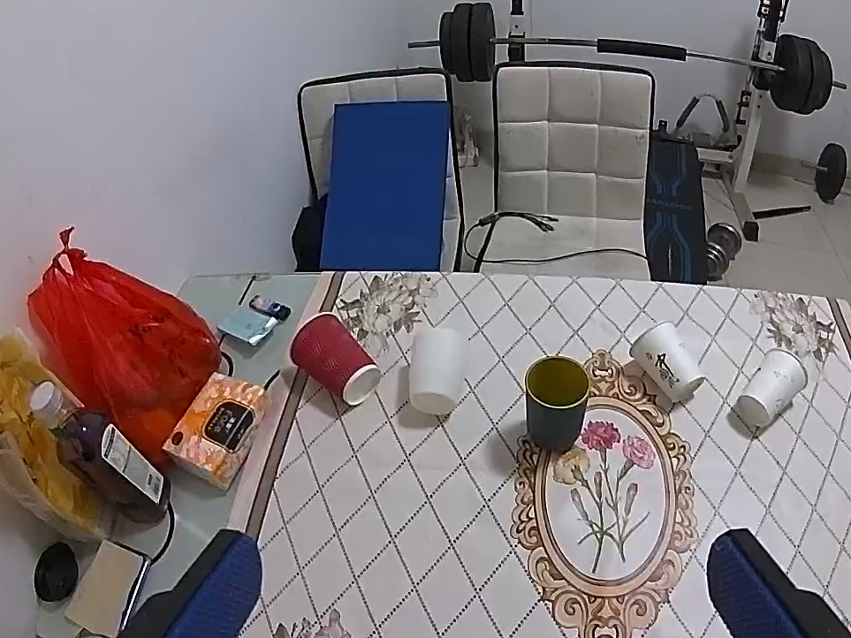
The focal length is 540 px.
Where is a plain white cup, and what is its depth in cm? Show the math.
Pixel: (436, 371)
Opposite edges: (433, 416), (441, 327)
Size in the image = √((441 − 433)² + (416 − 327)²) = 89 px
Physical size ≈ 11.3 cm
Distance from the camera = focal length × physical size / size in the image = 540 × 11.3 / 89 = 68.6 cm
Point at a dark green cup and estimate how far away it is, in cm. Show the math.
Pixel: (557, 401)
Opposite edges: (557, 356), (557, 453)
Size in the image = 453 − 356 = 97 px
Physical size ≈ 11.3 cm
Distance from the camera = focal length × physical size / size in the image = 540 × 11.3 / 97 = 62.9 cm
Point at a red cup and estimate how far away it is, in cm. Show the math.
Pixel: (334, 356)
Opposite edges: (301, 326), (369, 394)
Size in the image = √((369 − 301)² + (394 − 326)²) = 96 px
Physical size ≈ 12.5 cm
Distance from the camera = focal length × physical size / size in the image = 540 × 12.5 / 96 = 70.3 cm
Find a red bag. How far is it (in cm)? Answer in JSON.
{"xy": [119, 345], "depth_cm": 56.2}
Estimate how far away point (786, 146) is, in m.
2.171
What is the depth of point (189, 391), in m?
0.642
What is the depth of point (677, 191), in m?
1.843
